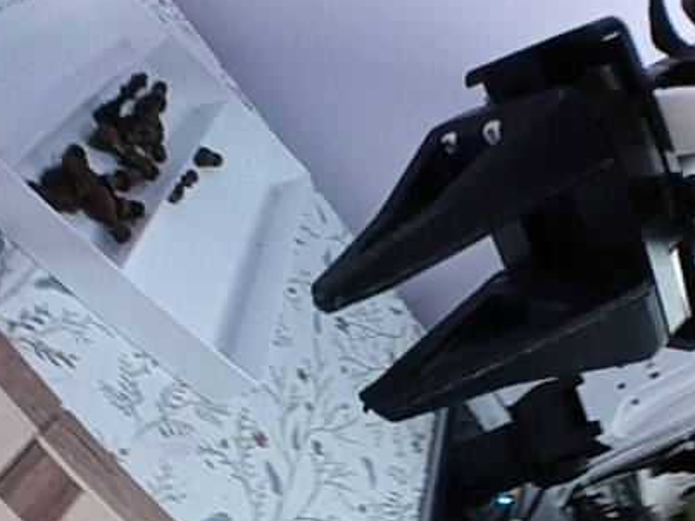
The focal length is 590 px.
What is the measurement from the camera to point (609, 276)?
0.15 metres

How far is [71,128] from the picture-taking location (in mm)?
353

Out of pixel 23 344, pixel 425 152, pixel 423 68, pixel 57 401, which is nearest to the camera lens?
pixel 425 152

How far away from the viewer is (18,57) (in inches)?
13.29

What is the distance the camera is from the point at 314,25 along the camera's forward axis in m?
0.61

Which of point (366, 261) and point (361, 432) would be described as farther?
point (361, 432)

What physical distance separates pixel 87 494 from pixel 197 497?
0.09 meters

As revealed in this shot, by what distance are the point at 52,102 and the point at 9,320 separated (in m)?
0.17

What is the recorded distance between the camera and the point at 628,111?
0.14m

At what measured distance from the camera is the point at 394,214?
15.9cm

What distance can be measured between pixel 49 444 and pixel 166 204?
8.74 inches

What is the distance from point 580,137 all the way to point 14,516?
224 millimetres

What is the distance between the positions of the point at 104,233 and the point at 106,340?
72 mm

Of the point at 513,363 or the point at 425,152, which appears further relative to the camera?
the point at 425,152

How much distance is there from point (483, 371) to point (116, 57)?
0.42 meters

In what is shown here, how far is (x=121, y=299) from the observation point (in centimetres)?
29.1

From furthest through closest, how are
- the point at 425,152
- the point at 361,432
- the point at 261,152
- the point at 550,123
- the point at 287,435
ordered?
the point at 261,152
the point at 361,432
the point at 287,435
the point at 425,152
the point at 550,123

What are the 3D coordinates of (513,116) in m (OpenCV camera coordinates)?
(0.042, -0.037, 0.143)

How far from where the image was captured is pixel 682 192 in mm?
148

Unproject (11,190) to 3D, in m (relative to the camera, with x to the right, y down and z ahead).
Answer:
(-0.165, -0.036, 0.256)

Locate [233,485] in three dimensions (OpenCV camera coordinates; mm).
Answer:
(-65, 128, 314)

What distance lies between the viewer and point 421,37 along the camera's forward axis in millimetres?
596
